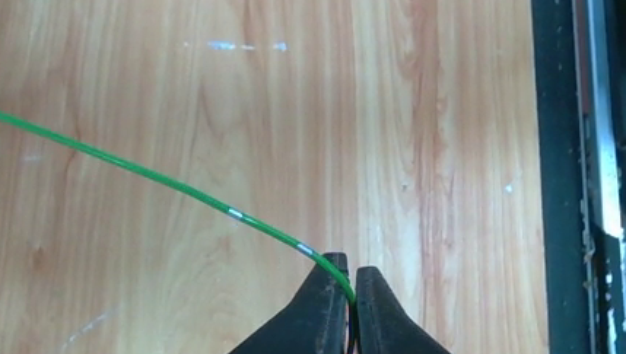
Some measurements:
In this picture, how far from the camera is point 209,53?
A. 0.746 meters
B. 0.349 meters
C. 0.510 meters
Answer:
B. 0.349 meters
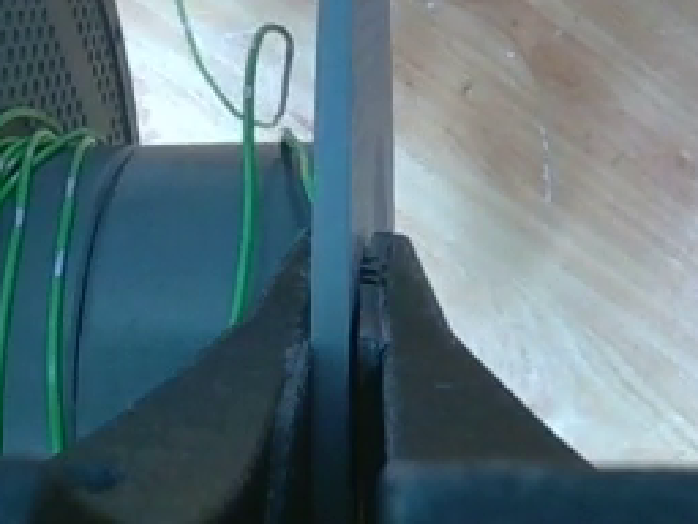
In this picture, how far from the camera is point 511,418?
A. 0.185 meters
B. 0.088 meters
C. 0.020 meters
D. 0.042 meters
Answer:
B. 0.088 meters
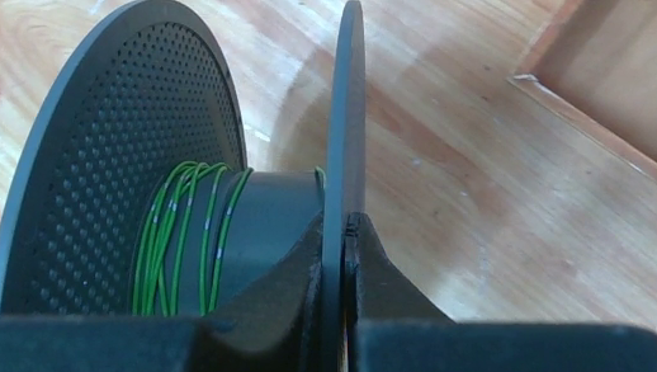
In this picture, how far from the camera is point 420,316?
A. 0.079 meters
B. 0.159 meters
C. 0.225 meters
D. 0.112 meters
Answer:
A. 0.079 meters
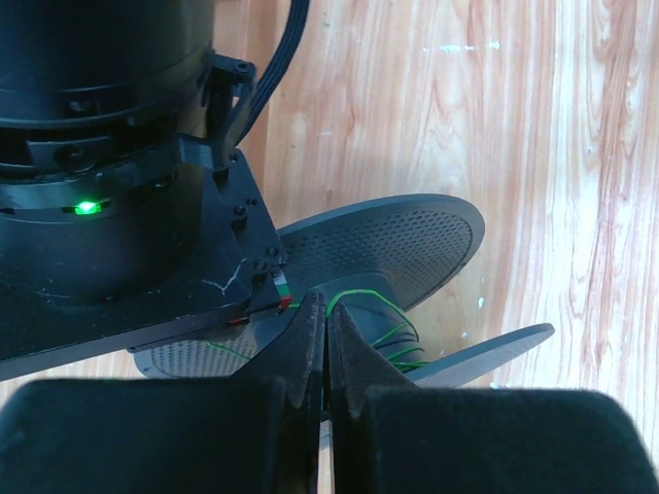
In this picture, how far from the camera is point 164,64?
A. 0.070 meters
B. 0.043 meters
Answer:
A. 0.070 meters
